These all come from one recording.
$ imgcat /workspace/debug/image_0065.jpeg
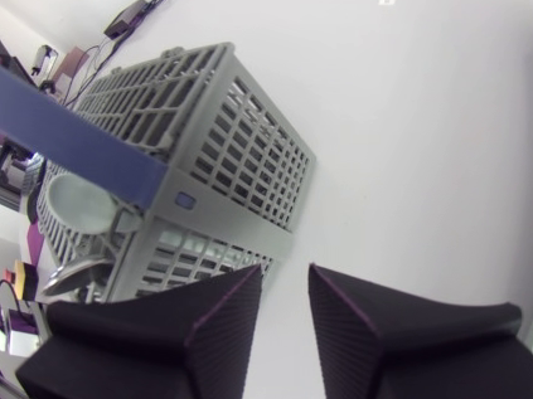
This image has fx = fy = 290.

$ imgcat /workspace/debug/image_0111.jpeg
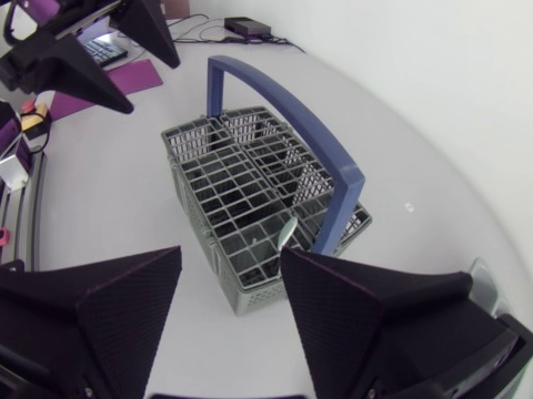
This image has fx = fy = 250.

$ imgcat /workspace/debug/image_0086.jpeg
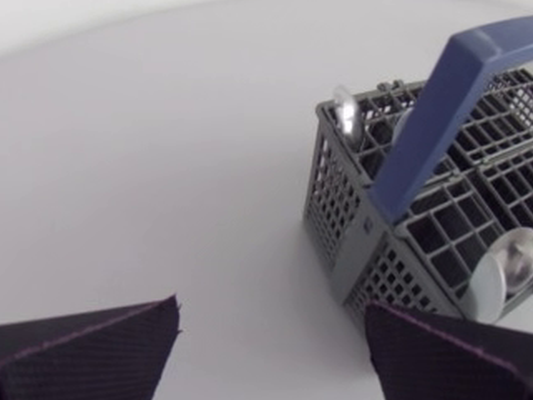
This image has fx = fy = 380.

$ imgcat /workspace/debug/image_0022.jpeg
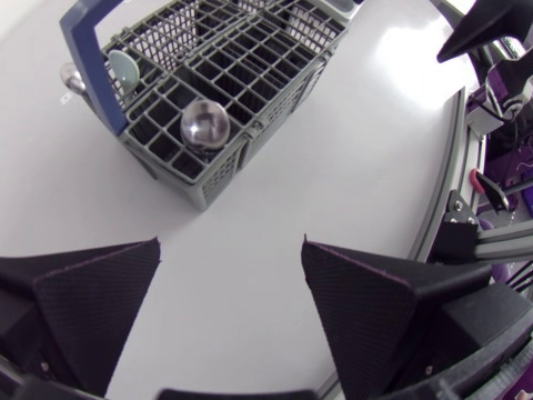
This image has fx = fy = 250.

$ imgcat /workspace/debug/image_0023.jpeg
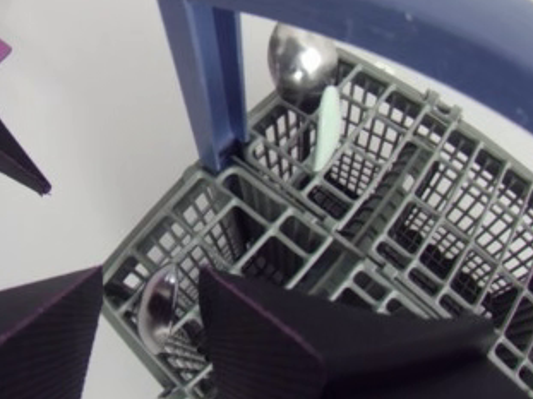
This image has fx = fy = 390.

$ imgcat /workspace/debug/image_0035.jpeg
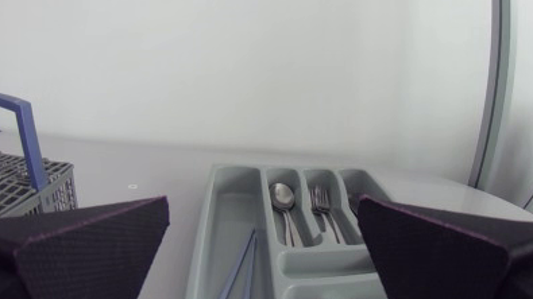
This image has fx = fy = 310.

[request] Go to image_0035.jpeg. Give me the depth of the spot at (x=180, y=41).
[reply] 73.6 cm
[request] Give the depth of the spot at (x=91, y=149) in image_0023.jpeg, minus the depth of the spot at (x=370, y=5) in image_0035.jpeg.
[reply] -41.6 cm
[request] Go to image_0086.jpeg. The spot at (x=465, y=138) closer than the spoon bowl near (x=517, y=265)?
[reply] no
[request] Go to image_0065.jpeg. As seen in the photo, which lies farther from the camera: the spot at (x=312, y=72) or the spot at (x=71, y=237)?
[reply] the spot at (x=312, y=72)
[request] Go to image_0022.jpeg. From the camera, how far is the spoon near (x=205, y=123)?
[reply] 13.1 cm
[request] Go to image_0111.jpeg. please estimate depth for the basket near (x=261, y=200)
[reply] 24.1 cm
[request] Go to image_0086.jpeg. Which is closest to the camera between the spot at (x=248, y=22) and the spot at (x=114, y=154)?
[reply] the spot at (x=114, y=154)
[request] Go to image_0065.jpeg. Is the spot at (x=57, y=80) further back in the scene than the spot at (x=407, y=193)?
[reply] yes
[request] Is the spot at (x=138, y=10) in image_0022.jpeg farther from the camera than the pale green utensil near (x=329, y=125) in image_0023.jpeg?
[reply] yes
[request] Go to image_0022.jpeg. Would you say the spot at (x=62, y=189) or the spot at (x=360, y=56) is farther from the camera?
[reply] the spot at (x=360, y=56)
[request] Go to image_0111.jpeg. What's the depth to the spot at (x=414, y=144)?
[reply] 55.4 cm
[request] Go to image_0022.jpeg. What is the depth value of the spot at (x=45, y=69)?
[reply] 24.7 cm
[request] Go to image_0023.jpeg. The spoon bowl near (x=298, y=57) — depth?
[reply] 13.9 cm
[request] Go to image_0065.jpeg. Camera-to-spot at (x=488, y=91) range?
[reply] 15.6 cm
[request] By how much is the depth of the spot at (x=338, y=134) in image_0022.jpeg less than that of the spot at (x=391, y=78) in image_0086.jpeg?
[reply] 11.3 cm
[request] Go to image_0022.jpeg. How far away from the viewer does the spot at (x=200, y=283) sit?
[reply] 24.4 cm
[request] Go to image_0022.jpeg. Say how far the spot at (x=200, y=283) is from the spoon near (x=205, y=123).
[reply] 17.5 cm
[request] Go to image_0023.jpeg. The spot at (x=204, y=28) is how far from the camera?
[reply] 8.2 cm
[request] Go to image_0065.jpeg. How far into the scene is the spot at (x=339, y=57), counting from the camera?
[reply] 24.2 cm
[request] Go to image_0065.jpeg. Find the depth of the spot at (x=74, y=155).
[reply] 7.7 cm
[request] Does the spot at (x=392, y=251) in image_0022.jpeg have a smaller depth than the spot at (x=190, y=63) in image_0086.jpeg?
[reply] yes
